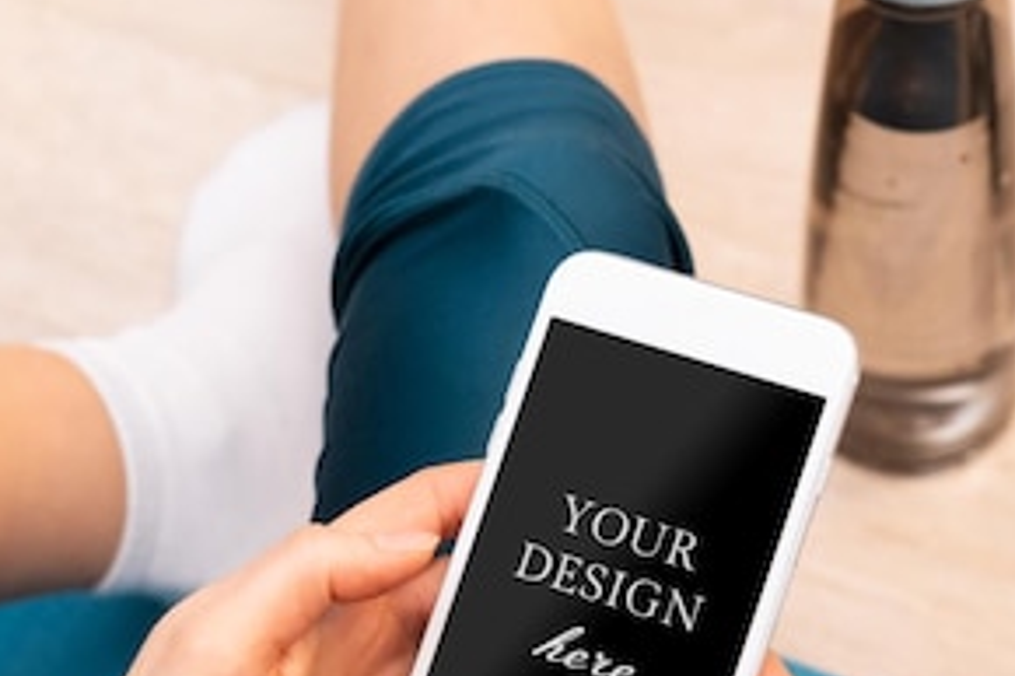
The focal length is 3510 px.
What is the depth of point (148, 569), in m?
1.401
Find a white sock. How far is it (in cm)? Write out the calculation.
Position in the image: (225, 369)
Edge pixels: (169, 593), (295, 110)
Apparent size = √((295 - 169)² + (593 - 110)²) = 499 px
True size ≈ 20.6 cm
Distance from the camera = focal length × true size / apparent size = 3510 × 20.6 / 499 = 144.9 cm
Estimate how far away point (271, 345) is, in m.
1.460
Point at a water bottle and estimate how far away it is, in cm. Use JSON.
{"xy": [925, 131], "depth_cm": 128.2}
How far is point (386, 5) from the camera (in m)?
1.399
